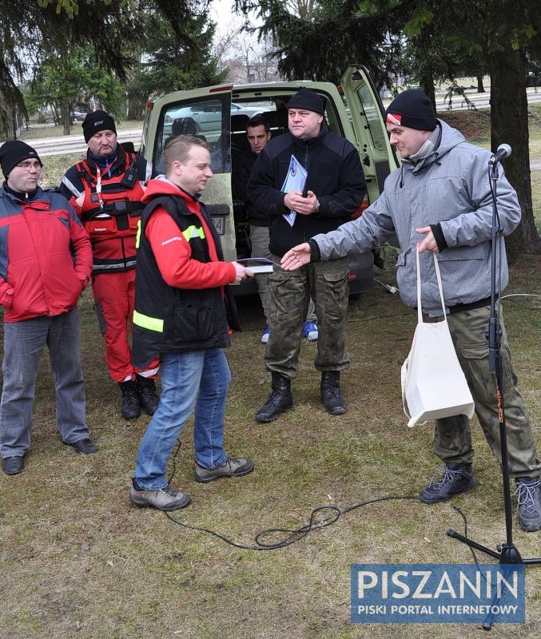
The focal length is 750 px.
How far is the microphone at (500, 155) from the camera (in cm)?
302.1
